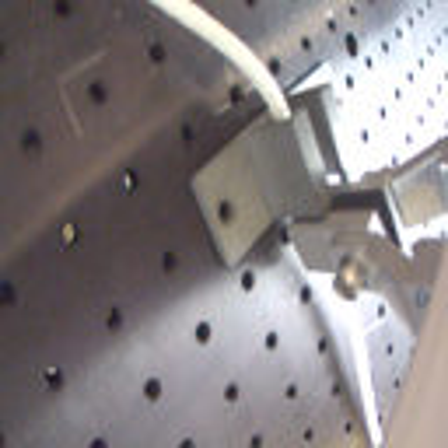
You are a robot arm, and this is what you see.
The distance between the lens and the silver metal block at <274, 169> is 13.4 centimeters.
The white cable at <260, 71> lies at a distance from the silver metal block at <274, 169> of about 2.8 centimeters.
